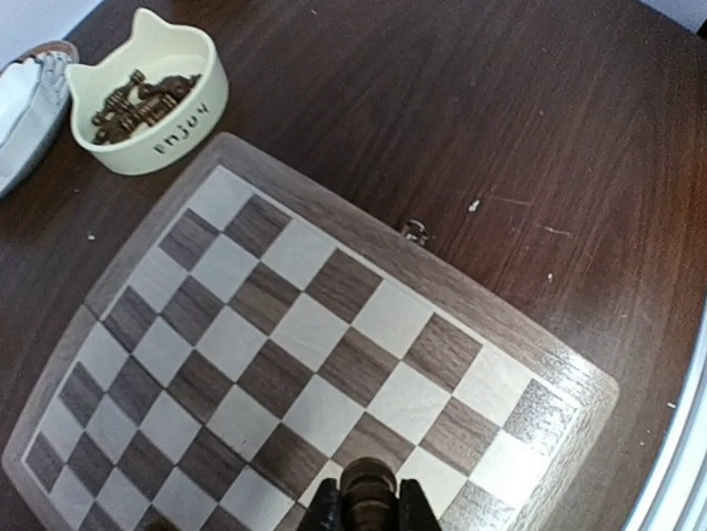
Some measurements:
What's the depth to the surface at 390,455?
Close to 7.1 in.
How far away does the surface at 331,361 sit from the point where this was shot?
It's 7.7 in away.
How far from the camera would you say the surface at 31,289 is?
About 10.0 in.
the depth at the surface at 164,246?
Its depth is about 8.9 in.
Is the surface at 649,39 in excess of 9 in from the lens?
Yes
Which is closer: the surface at 23,150, the surface at 116,286?
The surface at 116,286 is closest.
Can you estimate how far the surface at 331,361 is from the surface at 390,455?
Somewhere around 2.2 in.
